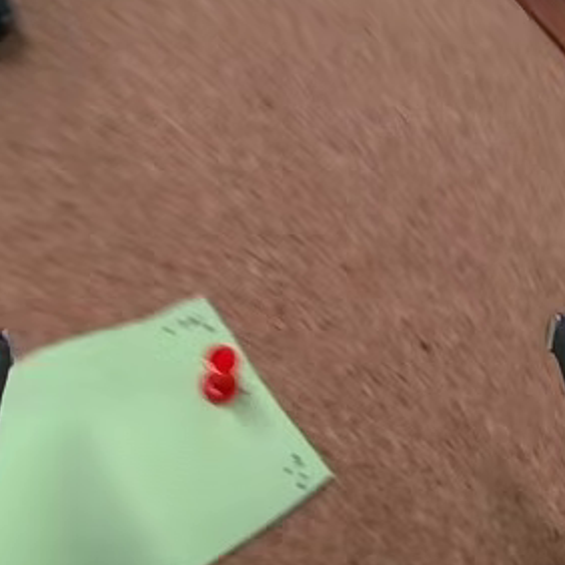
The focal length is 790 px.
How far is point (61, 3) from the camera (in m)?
0.225
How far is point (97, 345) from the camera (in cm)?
16.7
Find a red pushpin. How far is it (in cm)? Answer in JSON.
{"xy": [219, 373], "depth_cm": 16.4}
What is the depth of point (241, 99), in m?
0.211
